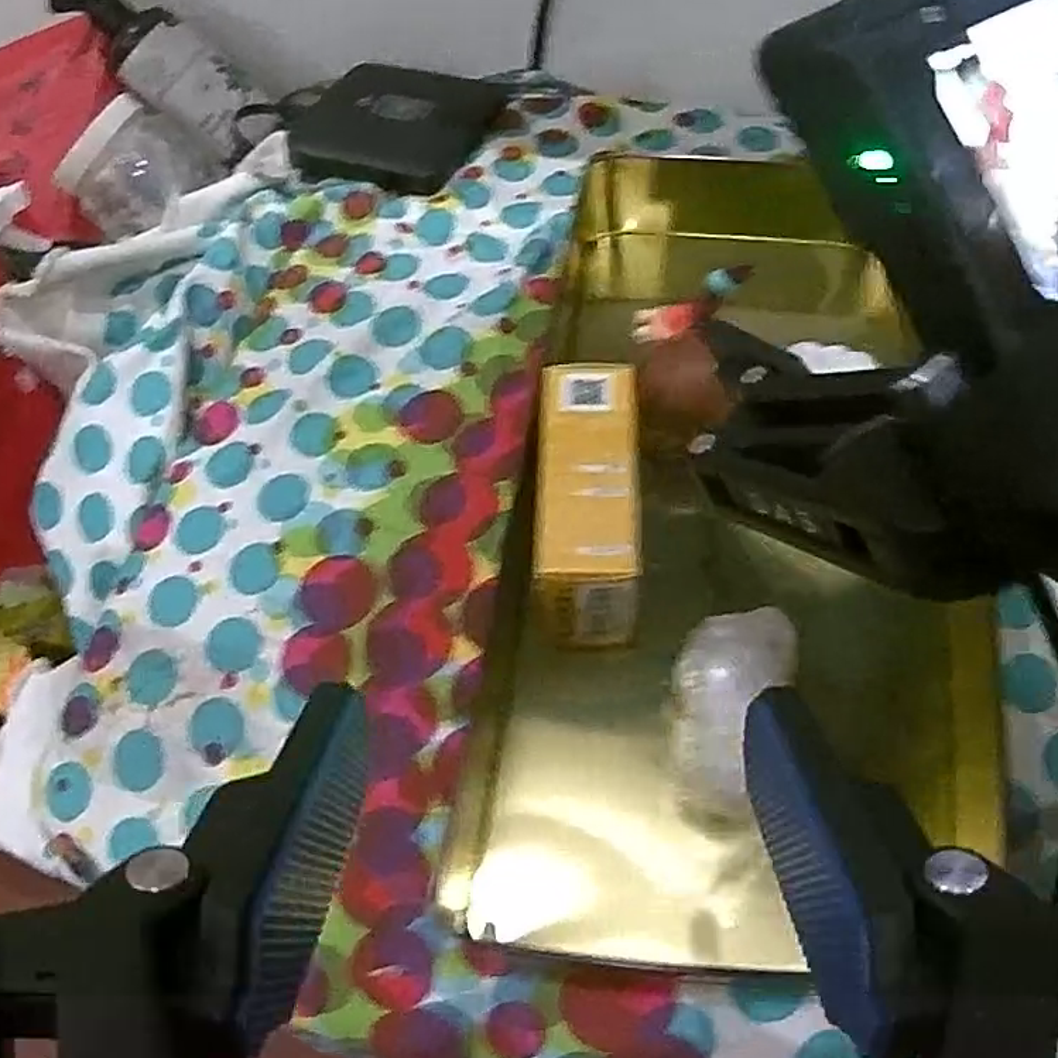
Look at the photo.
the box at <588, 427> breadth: 0.032 m.
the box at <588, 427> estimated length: 0.096 m.
